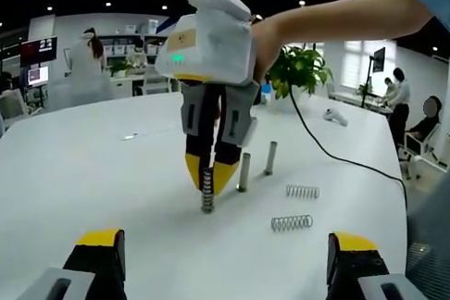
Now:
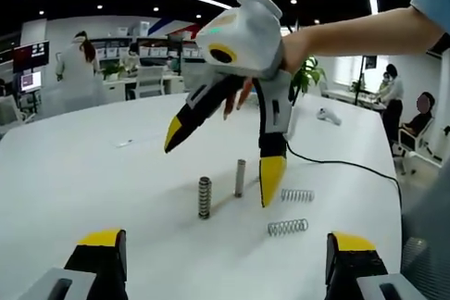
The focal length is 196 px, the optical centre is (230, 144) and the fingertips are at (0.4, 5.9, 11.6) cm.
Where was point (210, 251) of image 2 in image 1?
[212, 246]
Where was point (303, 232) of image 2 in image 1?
[307, 228]
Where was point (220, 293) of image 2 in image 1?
[220, 290]
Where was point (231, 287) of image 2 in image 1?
[231, 283]
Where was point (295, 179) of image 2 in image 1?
[301, 175]
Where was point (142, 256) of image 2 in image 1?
[142, 252]
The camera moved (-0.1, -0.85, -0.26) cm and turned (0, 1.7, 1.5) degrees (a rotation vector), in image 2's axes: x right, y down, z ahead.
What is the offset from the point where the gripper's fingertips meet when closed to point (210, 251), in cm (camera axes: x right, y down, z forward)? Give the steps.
Match in image 1: (212, 246)
Lens distortion: too large to triangulate
Depth by eye ≈ 19.0 cm
Right of the camera ≈ -2.1 cm
Down from the camera ≈ 11.7 cm
Offset = (right, down, depth) - fingertips = (-2.1, 11.7, 19.0) - (0.4, 5.9, 11.6) = (-2.5, 5.8, 7.4) cm
Between the fingers? no
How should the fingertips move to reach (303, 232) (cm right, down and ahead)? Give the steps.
Match in image 1: (307, 228)
Lens distortion: too large to triangulate
Depth by eye ≈ 22.0 cm
Right of the camera ≈ 9.3 cm
Down from the camera ≈ 11.3 cm
Offset = (right, down, depth) - fingertips = (9.3, 11.3, 22.0) - (0.4, 5.9, 11.6) = (8.9, 5.4, 10.4) cm
Between the fingers? no
